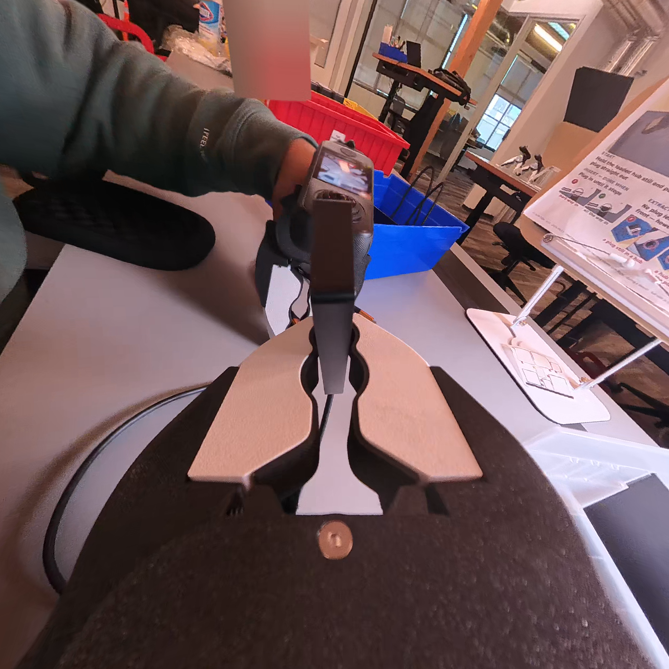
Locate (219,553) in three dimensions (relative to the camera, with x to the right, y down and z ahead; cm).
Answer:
(-1.9, 3.6, 4.7)

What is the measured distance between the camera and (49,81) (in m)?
0.253

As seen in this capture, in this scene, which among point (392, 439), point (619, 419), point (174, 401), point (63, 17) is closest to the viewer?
point (392, 439)

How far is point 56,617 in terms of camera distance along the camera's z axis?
4.5 centimetres

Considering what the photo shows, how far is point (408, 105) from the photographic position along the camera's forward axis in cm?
465.7

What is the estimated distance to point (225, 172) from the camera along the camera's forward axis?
28.2cm

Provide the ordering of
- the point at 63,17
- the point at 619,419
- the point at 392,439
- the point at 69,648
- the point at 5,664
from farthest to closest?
the point at 619,419 → the point at 63,17 → the point at 5,664 → the point at 392,439 → the point at 69,648

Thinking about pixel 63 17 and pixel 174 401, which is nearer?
pixel 174 401

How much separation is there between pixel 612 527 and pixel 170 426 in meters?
0.381

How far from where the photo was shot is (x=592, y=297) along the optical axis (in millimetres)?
2194

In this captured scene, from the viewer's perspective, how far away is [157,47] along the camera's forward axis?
220.2 centimetres

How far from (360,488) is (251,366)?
18.0 cm

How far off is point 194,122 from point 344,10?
6979 mm

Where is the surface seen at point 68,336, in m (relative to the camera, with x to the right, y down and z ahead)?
(-0.213, 0.002, 0.231)

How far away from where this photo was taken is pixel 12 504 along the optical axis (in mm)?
155

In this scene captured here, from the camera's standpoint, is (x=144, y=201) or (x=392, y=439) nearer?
(x=392, y=439)

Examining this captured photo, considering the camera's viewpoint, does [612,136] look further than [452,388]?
Yes

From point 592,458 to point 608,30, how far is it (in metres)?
5.933

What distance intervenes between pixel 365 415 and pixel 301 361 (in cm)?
3.1

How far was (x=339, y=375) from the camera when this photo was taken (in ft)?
0.413

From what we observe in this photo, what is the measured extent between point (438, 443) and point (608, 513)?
33.1 cm

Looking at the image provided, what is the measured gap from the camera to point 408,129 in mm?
3461

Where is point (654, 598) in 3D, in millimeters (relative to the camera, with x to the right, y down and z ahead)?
(254, 210, 226)
